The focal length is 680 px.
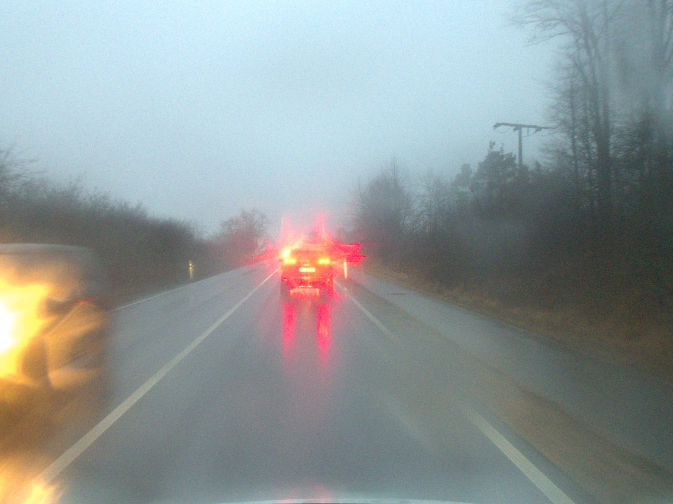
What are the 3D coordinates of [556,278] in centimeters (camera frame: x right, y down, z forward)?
(582, 67, 1810)

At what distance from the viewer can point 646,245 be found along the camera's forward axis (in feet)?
106

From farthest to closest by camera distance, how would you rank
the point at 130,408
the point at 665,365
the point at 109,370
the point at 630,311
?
the point at 630,311, the point at 665,365, the point at 109,370, the point at 130,408

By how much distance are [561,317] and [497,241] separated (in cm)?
3112

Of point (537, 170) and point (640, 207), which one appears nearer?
point (640, 207)

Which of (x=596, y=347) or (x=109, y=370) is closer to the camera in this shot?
(x=109, y=370)

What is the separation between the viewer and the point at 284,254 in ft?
70.1

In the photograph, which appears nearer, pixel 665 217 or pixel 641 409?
pixel 641 409

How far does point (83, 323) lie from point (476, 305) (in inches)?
643

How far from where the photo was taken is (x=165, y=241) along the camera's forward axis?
1928 inches

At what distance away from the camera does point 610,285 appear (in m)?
15.4

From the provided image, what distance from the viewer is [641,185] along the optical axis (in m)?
32.1

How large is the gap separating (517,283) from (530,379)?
39.1ft

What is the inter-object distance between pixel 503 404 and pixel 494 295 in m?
16.1

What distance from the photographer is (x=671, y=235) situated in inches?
1333

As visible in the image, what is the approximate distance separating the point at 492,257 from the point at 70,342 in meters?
41.6

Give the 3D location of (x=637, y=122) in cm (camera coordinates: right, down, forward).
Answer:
(1388, -570, 3169)

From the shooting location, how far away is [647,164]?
31775 mm

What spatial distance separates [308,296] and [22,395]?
14527mm

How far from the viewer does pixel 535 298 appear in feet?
64.2

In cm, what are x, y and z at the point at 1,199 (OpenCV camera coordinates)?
(-1929, -288, 3868)

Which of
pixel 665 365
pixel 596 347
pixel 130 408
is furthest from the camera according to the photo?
pixel 596 347

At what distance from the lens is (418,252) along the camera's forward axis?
41.6m
